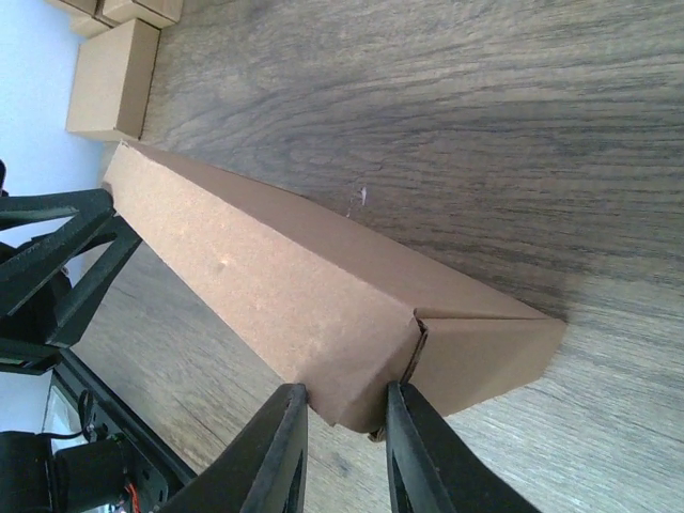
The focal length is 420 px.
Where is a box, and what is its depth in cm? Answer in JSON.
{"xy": [340, 307], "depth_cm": 10.1}
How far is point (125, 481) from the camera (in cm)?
42.0
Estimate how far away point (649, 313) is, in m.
0.17
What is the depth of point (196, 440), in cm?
37.6
